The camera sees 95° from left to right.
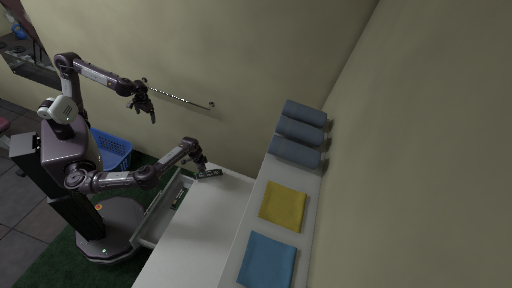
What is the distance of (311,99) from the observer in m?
1.525

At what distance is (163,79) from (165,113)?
364 mm

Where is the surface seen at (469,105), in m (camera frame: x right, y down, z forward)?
(0.293, -0.053, 0.323)

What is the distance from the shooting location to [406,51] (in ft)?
1.922

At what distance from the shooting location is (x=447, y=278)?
263mm

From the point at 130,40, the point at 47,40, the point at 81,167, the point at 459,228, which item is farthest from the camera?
the point at 47,40

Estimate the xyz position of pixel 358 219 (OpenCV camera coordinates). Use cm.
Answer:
(22.4, 16.5, 51.4)

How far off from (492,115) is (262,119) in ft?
4.972

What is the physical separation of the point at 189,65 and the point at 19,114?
2.477 meters

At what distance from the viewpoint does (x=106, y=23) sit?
5.214 feet

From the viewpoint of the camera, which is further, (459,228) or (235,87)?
(235,87)

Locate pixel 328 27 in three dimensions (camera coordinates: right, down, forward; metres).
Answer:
(0.370, -0.594, 1.201)

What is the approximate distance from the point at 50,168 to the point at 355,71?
1.408 meters

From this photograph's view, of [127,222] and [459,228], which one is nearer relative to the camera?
[459,228]

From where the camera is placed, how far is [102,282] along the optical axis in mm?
1843

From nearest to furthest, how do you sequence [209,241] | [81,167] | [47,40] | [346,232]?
[346,232], [81,167], [209,241], [47,40]

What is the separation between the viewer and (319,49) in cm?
129.0

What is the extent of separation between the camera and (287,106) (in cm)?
105.9

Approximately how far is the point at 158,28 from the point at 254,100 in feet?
2.504

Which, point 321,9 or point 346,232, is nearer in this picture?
point 346,232

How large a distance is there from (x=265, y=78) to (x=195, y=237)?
1.047m

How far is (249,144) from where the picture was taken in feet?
6.612

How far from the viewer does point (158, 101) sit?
1.980 metres
